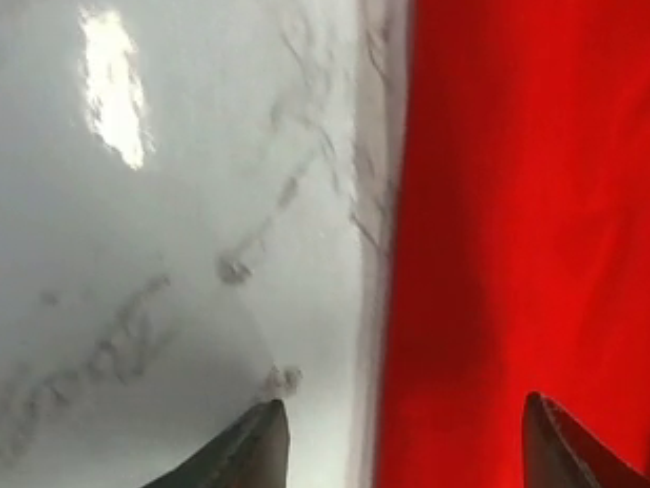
From the look of it, point (221, 465) is 10.6 centimetres from the camera.
From the look of it, point (646, 367) is 21.2 centimetres from the camera.
From the look of it, point (423, 402) is 16.6 centimetres from the camera.
From the look of it, point (486, 154) is 15.6 centimetres from the camera.
